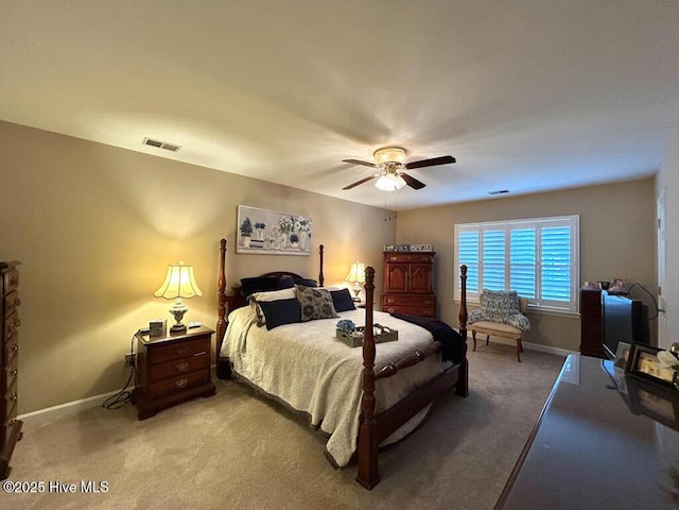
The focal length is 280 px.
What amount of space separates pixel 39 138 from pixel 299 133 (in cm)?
224

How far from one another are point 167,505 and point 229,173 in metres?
3.21

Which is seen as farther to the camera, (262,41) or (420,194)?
(420,194)

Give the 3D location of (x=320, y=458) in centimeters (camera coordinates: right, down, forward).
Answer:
(-13, 147, 204)

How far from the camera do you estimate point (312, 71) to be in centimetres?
166

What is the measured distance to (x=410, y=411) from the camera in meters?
2.19

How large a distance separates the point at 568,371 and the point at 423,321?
156cm

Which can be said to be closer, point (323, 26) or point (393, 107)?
point (323, 26)

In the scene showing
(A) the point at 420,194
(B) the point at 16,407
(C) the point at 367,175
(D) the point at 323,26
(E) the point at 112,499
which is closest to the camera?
(D) the point at 323,26

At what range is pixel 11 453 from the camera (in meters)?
1.95

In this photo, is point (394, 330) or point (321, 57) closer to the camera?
point (321, 57)

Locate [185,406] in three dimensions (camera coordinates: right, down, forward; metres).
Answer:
(-1.49, 1.46, 2.72)

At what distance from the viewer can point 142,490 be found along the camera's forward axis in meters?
1.74

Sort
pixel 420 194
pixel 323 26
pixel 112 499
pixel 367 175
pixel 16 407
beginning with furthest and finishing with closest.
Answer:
pixel 420 194
pixel 367 175
pixel 16 407
pixel 112 499
pixel 323 26

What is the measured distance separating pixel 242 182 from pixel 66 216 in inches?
70.4

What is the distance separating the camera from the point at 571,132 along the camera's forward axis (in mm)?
2357

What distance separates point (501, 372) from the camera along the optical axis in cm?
358

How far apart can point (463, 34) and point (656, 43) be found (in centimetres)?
96

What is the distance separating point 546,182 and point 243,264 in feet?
14.0

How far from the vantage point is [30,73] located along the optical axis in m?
1.69

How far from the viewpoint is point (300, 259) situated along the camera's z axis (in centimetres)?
440

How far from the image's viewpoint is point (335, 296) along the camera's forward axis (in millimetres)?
3789

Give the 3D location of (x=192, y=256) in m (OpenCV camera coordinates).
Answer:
(-1.73, 0.02, 3.31)
